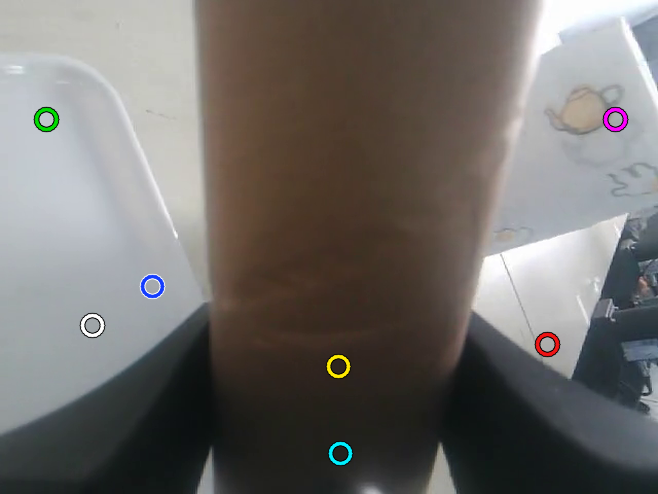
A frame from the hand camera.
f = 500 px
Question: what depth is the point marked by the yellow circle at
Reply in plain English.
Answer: Approximately 85 mm.

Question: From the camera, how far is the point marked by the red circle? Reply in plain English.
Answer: 736 mm from the camera.

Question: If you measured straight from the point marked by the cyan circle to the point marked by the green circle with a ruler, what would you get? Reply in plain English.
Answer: 243 mm

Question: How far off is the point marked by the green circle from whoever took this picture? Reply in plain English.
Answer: 261 mm or so.

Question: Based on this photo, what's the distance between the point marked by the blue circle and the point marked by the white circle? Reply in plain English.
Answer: About 38 mm.

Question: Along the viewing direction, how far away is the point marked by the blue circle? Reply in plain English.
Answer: I'd say 276 mm.

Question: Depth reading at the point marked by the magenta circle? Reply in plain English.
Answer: The camera is 188 mm from the point marked by the magenta circle.

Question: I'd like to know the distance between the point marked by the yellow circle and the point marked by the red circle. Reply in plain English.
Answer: roughly 739 mm

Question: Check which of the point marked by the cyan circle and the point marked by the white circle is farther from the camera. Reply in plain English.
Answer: The point marked by the white circle, by depth.

